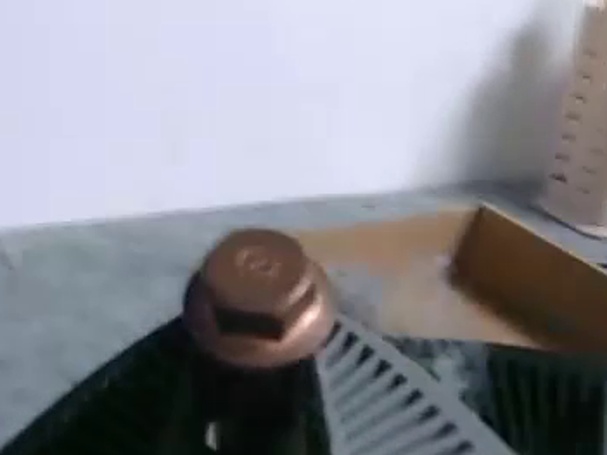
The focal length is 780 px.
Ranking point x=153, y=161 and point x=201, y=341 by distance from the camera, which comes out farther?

Point x=153, y=161.

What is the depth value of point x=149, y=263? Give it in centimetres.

Approximately 45.2 cm.

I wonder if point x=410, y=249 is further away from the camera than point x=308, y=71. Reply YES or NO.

NO.

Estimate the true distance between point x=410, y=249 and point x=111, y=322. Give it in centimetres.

Approximately 17.5 cm.

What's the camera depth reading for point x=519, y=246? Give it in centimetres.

Approximately 44.1 cm.

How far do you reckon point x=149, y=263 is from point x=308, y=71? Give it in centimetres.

Approximately 17.9 cm.

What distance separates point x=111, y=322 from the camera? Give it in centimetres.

Approximately 38.9 cm.

